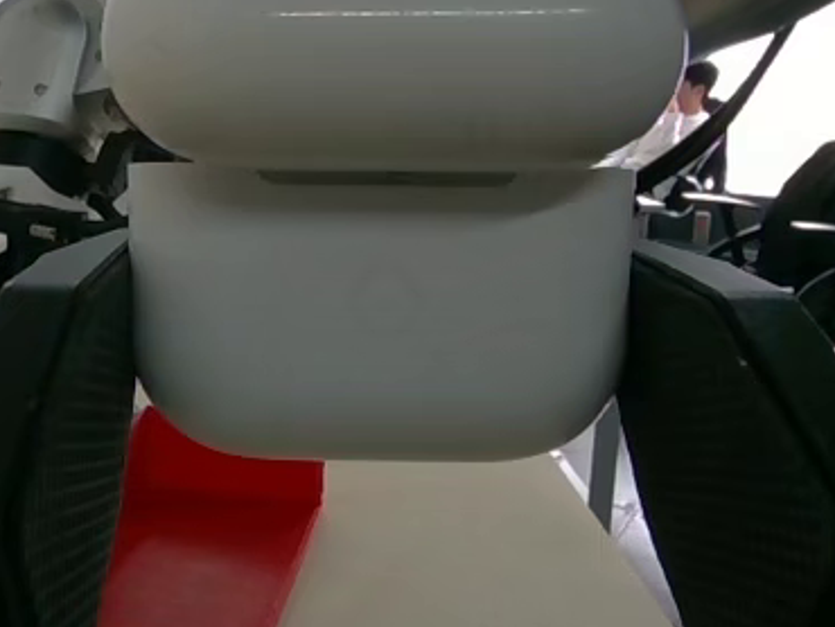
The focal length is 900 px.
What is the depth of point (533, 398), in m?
0.086
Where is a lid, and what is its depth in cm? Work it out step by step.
Location: (396, 46)
Opposite edges: (104, 49), (684, 49)
Size in the image = 684 - 104 = 580 px
True size: about 5.1 cm
Depth = focal length * true size / size in the image = 900 * 5.1 / 580 = 7.9 cm
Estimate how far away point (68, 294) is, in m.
0.078
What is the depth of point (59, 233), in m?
0.317
